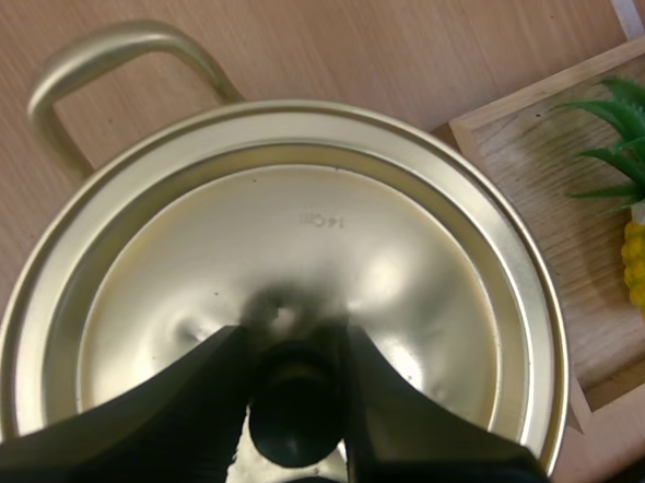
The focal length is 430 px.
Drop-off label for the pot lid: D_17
farther from camera: point <162, 75> or point <145, 167>?
Point <162, 75>
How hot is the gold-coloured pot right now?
Can't tell from a photo.
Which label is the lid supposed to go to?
The lid should go to D_17.
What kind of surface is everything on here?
It's all on a light brown wood-look surface.
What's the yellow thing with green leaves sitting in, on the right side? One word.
Tray
Point <48, 77> and point <582, 55>: which one is nearer to the camera?
Point <48, 77>
0.3 metres — is the black round knob @ <293, 413> closer than that to the camera?
Yes
